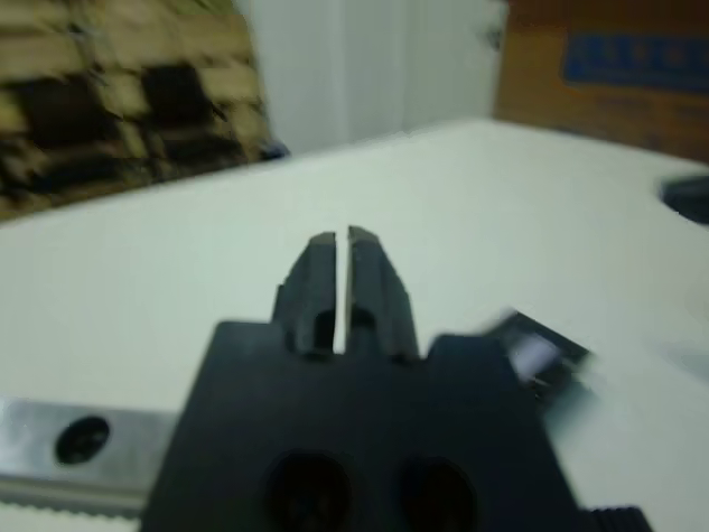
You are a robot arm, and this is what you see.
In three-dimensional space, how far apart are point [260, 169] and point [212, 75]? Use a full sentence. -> Point [260, 169] and point [212, 75] sit about 2268 mm from each other.
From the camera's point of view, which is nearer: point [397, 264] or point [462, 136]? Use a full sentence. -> From the camera's viewpoint, the closer of point [397, 264] and point [462, 136] is point [397, 264].
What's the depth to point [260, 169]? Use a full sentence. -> Seen from the camera, point [260, 169] lies at a depth of 626 mm.
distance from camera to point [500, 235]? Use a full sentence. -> The distance between the lens and point [500, 235] is 379 mm.
